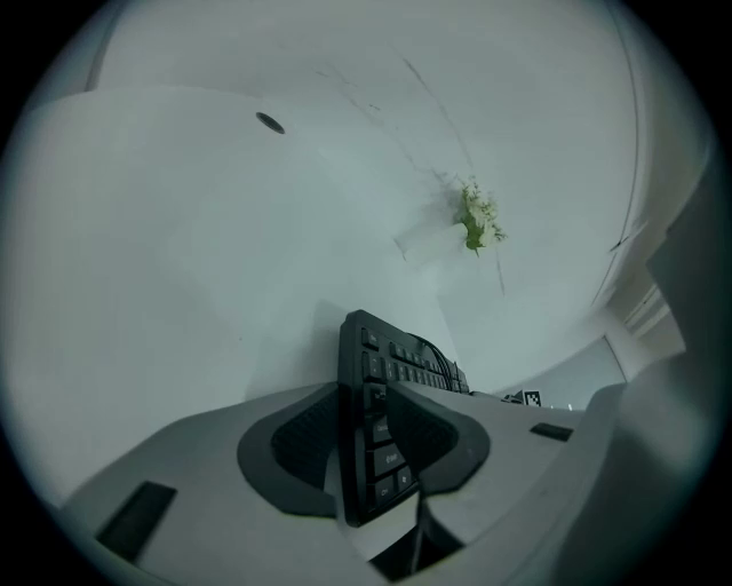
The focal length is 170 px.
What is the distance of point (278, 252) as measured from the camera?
14.4 cm

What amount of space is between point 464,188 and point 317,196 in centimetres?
42.1

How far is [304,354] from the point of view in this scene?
0.12 m

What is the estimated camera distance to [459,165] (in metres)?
0.37

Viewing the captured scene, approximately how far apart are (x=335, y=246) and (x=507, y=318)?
1246mm

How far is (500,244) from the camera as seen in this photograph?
1.813 ft

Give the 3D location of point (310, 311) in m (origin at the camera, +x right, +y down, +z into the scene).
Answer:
(-0.049, 0.017, 0.147)

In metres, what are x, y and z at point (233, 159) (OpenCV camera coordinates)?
(-0.145, -0.145, 0.132)

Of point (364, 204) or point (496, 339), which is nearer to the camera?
point (364, 204)

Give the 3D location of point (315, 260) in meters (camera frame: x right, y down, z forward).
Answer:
(-0.056, -0.035, 0.181)

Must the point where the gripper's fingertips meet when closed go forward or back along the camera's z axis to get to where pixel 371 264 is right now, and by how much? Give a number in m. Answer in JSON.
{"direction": "forward", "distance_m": 0.186}

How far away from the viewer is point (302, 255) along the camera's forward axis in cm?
16.8

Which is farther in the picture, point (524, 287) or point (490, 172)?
point (524, 287)

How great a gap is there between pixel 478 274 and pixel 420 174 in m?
0.49

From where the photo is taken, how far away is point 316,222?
213 mm

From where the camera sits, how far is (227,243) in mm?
105

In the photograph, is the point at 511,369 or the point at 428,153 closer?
the point at 428,153

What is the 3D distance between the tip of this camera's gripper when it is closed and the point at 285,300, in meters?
0.09

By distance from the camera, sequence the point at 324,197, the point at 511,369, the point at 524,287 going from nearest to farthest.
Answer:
the point at 324,197 < the point at 524,287 < the point at 511,369

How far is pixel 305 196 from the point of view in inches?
8.58

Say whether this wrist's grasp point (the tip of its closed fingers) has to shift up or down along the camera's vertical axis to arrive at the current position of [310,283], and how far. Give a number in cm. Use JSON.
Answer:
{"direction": "up", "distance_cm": 6.3}

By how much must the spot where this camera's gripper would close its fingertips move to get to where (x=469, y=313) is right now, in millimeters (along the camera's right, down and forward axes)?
(558, 57, 757)

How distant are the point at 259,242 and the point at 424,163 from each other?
17.69 inches

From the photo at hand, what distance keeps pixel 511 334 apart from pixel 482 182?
4.382 feet

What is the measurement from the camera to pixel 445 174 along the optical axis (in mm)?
391

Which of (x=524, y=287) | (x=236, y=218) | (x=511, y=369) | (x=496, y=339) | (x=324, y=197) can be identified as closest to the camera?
(x=236, y=218)

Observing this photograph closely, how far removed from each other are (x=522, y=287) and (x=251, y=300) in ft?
3.66
